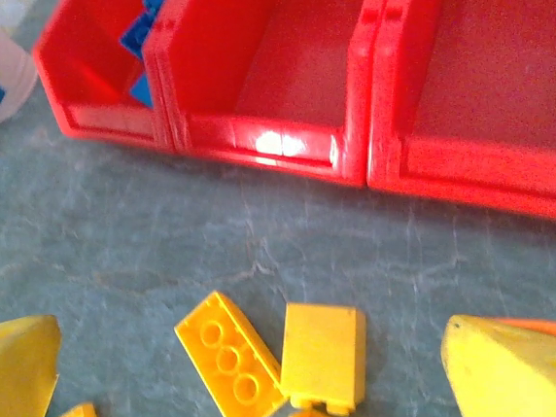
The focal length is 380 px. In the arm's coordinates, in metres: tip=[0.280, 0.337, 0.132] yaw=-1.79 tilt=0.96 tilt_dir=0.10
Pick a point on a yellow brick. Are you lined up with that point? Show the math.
Yellow brick: at (323, 360)
Spot straight below the gripper: (334, 348)
Error right in the image ~ -0.005 m
Error up in the image ~ -0.004 m
Image right, in the arm's axes = (cos(yaw), sin(yaw)) = (cos(-1.79), sin(-1.79)) = (-0.217, -0.976)
Image up, in the arm's axes = (-sin(yaw), cos(yaw)) = (0.976, -0.217)
Move = error right * image right + error up * image up = -0.005 * (-0.217, -0.976) + (-0.004) * (0.976, -0.217) = (-0.003, 0.006) m
Target = tip + move = (0.280, 0.337) + (-0.003, 0.006) = (0.277, 0.343) m
Length of the move = sqrt((-0.003)**2 + 0.006**2) = 0.007 m
Lined up (within 0.02 m)? 0.007 < 0.02, so yes
